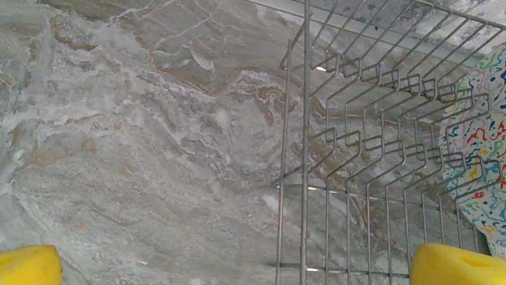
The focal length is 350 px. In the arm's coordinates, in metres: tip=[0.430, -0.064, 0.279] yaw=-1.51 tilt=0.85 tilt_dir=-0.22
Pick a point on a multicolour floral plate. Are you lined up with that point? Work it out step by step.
Multicolour floral plate: at (478, 132)
Spot straight below the gripper: (150, 264)
Error right in the picture ≈ 0.365 m
Error up in the picture ≈ 0.148 m
Picture right, in the arm's axes = (cos(yaw), sin(yaw)) = (cos(-1.51), sin(-1.51)) = (0.061, -0.998)
Picture up, in the arm's axes = (-sin(yaw), cos(yaw)) = (0.998, 0.061)
Move = error right * picture right + error up * picture up = 0.365 * (0.061, -0.998) + 0.148 * (0.998, 0.061) = (0.170, -0.355) m
Target = tip + move = (0.430, -0.064) + (0.170, -0.355) = (0.600, -0.419) m
Distance to move = sqrt(0.170^2 + (-0.355)^2) = 0.394 m
Lined up (within 0.02 m)? 0.394 >= 0.02, so no
